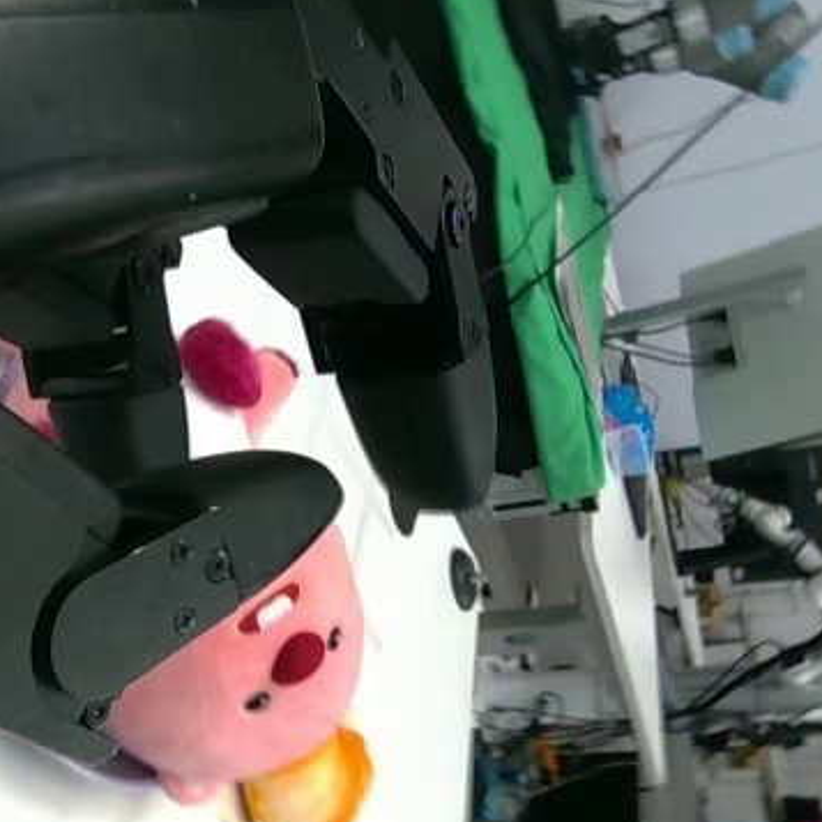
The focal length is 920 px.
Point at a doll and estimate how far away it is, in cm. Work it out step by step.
Location: (259, 657)
Endpoints: (156, 770), (360, 608)
Apparent size = √((360 − 156)² + (770 − 608)²) = 260 px
Actual size ≈ 9.7 cm
Depth = focal length × actual size / apparent size = 920 × 9.7 / 260 = 34.3 cm
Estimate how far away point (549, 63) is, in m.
1.203
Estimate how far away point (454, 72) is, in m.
0.858
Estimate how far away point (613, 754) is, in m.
2.627
